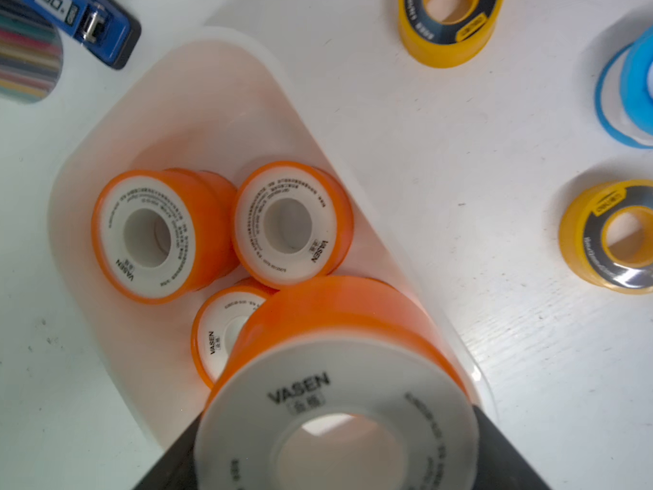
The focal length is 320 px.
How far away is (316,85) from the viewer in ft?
0.67

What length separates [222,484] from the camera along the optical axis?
0.239 feet

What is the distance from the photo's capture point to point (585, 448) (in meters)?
0.18

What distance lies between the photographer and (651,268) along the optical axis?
0.15 meters

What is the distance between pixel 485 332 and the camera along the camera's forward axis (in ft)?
0.62

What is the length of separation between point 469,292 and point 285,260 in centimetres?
11.2

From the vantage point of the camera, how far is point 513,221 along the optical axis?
0.18 m

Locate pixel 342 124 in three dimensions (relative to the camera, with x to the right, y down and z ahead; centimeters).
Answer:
(1.1, -7.1, 20.1)

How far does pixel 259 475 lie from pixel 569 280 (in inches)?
7.28

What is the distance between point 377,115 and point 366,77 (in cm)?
2.3

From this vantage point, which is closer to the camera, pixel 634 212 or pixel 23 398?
pixel 634 212

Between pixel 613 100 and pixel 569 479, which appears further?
pixel 569 479

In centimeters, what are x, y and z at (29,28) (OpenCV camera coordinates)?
(-20.1, -13.9, 23.4)

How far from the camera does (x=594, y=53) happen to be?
15.9cm

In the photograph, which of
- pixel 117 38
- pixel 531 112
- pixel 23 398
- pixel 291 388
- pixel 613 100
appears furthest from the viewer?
pixel 23 398

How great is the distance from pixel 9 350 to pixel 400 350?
1.220ft

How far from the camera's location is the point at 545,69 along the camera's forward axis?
16.7cm
